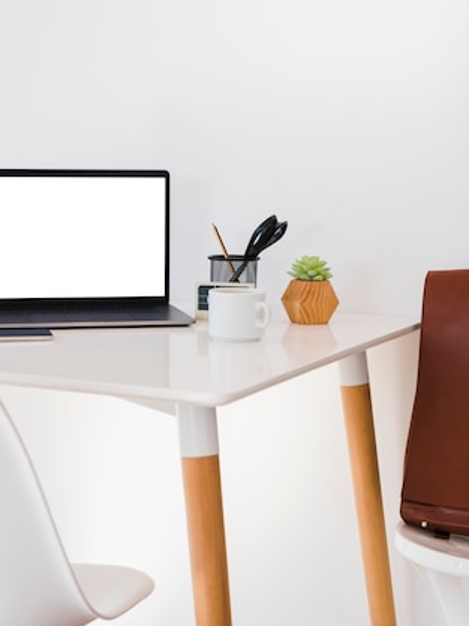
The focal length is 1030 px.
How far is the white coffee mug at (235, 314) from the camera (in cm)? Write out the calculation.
Edge pixels: (207, 315), (269, 315)
Actual size across the line of sight: about 7.9 cm
Size in the image = 269 - 207 = 62 px
Depth = focal length * actual size / size in the image = 1030 * 7.9 / 62 = 131.2 cm
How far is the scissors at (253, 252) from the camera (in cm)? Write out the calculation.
Edge pixels: (287, 222), (229, 280)
Actual size across the line of sight: about 12.9 cm
Size in the image = sqrt((287 - 229)^2 + (280 - 222)^2) = 82 px
Depth = focal length * actual size / size in the image = 1030 * 12.9 / 82 = 162.0 cm
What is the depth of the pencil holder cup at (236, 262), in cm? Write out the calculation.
Edge pixels: (208, 267), (258, 271)
Actual size across the line of sight: about 7.8 cm
Size in the image = sqrt((258 - 208)^2 + (271 - 267)^2) = 50 px
Depth = focal length * actual size / size in the image = 1030 * 7.8 / 50 = 160.7 cm
